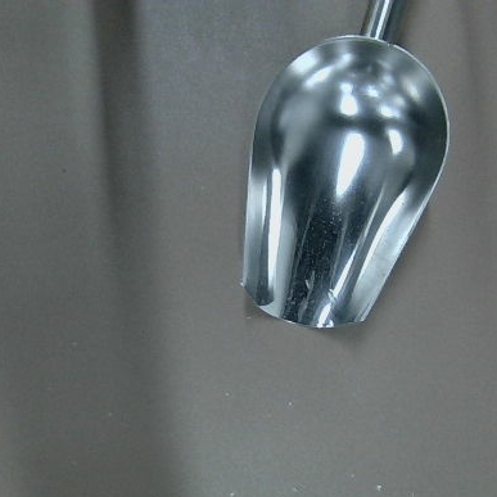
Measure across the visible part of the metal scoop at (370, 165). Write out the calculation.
Physical size ≈ 9.4 cm
Endpoints: (253, 148), (438, 175)
Apparent size = √((438 - 253)² + (175 - 148)²) = 187 px
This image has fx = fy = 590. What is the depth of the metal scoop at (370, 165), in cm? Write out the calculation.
Distance from the camera = focal length · physical size / apparent size = 590 · 9.4 / 187 = 29.7 cm
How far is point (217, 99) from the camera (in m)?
0.331
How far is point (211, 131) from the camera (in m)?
0.331
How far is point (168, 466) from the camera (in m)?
0.334
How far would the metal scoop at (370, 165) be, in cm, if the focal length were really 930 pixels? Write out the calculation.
Distance from the camera = focal length · physical size / apparent size = 930 · 9.4 / 187 = 46.7 cm
